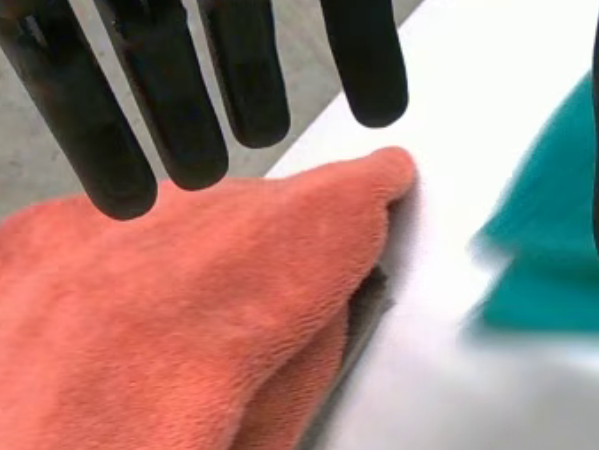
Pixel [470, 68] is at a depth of 48cm.
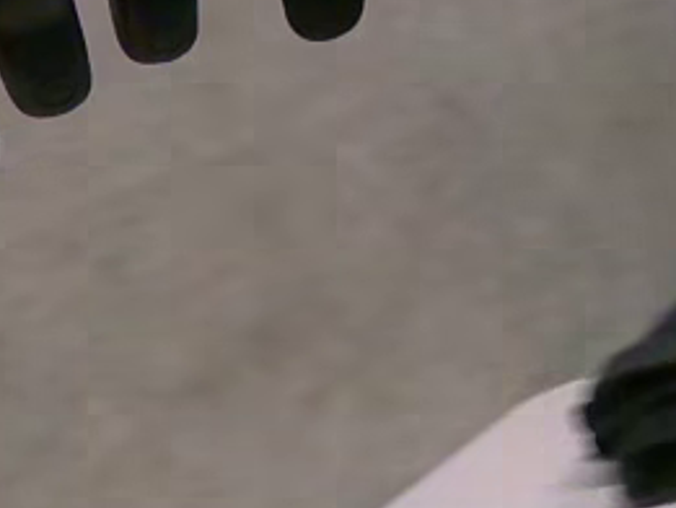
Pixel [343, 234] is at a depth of 85cm.
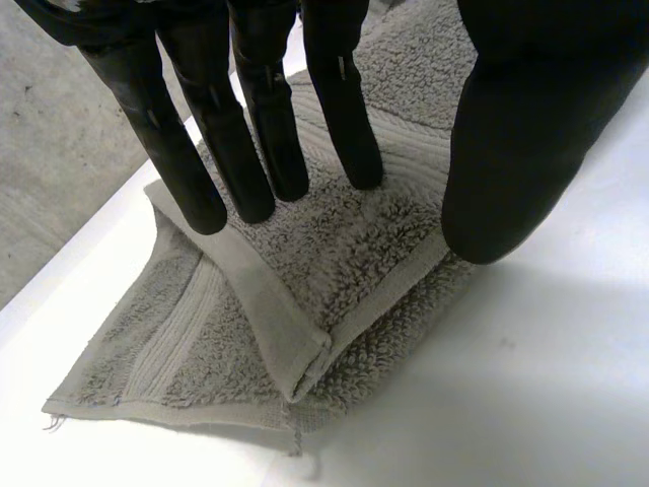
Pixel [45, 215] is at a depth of 54cm.
